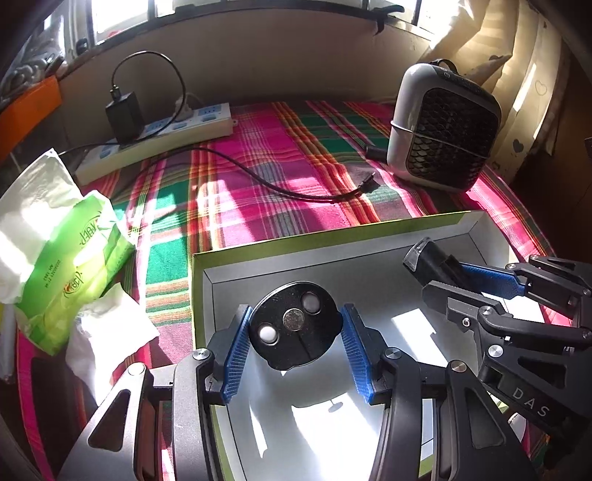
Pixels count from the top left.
Order the grey mini fan near 444,125 and the round black disc near 293,326 by distance to the camera: which is closest? the round black disc
Determine whether the round black disc near 293,326 is narrower than 100 mm. yep
I need to know which is nearer the camera, the open white box near 258,273 or the black charger near 123,112. the open white box
Quick one: depth of the power strip near 155,140? 228 mm
How far does the open white box near 258,273 sit from the power strip near 155,140? 236 mm
